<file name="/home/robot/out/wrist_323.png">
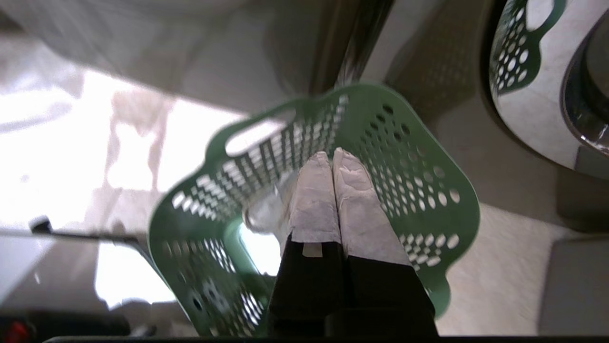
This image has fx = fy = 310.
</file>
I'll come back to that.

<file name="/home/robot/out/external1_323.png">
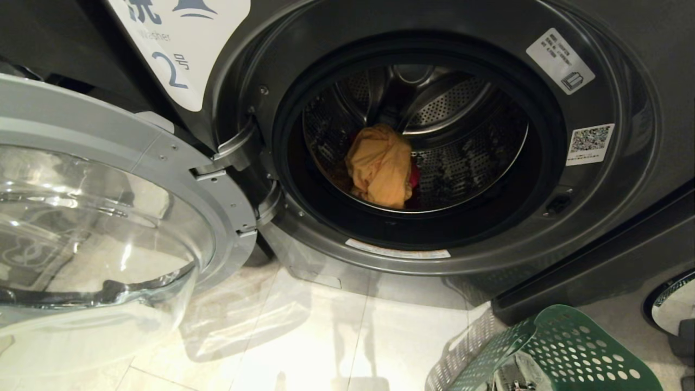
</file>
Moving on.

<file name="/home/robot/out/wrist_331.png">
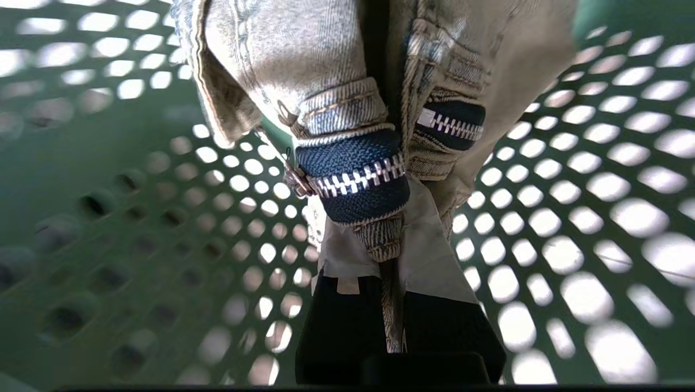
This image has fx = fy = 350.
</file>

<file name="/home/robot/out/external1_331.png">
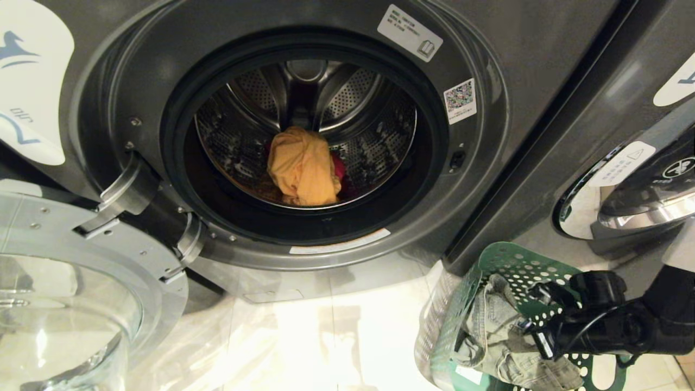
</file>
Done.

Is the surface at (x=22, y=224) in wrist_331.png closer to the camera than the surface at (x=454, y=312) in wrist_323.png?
Yes
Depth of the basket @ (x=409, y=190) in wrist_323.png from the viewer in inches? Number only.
20.5
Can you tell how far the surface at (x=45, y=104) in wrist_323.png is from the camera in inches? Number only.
26.6
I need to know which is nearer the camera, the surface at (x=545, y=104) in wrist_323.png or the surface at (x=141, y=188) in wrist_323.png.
surface at (x=545, y=104) in wrist_323.png
